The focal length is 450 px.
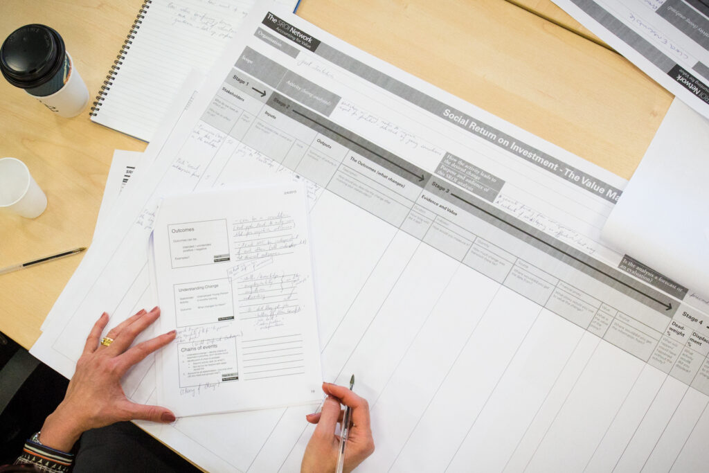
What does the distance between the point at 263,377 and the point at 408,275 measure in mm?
283

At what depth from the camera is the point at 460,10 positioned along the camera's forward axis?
78 centimetres

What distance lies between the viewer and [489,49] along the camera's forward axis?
2.52ft

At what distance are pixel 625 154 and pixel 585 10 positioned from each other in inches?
10.2

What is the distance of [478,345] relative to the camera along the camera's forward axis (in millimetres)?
711

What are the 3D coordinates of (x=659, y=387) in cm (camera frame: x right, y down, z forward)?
(48, 24, 70)

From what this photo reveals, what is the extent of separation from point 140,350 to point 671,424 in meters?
0.84

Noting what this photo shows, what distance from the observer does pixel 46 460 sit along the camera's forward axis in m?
0.71

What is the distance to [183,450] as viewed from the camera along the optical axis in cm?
70

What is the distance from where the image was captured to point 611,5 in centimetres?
76

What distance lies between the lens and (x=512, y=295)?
2.36 feet

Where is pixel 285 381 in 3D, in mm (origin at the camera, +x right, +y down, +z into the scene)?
(-109, 229, 705)

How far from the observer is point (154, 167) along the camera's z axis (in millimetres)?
761

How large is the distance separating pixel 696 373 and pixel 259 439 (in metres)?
0.70

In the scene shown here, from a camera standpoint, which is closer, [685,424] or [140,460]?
[685,424]

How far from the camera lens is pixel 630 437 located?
70cm

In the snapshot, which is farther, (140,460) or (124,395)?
(140,460)

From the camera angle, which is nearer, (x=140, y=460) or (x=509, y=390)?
(x=509, y=390)

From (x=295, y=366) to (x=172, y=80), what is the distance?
55cm

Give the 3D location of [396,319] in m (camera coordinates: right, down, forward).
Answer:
(0.07, 0.13, 0.72)

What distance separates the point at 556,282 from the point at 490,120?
29 cm
